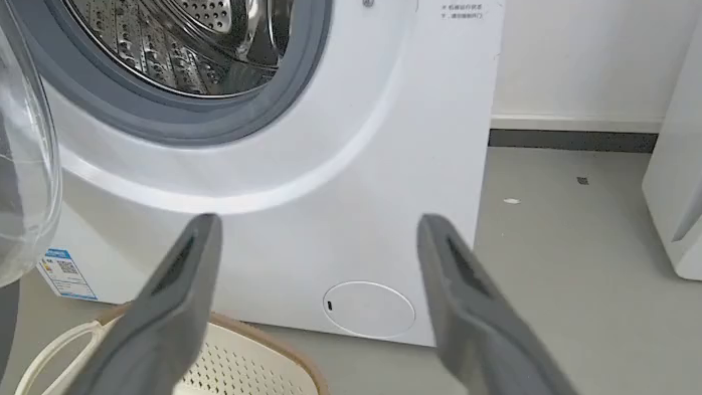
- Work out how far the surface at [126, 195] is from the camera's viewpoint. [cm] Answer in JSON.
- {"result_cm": 56.8}
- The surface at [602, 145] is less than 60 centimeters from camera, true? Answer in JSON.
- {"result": false}
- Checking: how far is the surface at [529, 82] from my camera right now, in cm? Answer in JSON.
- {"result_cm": 95.3}
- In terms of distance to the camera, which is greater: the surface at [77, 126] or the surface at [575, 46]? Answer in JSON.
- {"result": "surface at [575, 46]"}
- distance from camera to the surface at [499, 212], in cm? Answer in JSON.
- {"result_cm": 89.4}
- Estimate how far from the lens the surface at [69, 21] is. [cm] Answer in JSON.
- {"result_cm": 53.0}
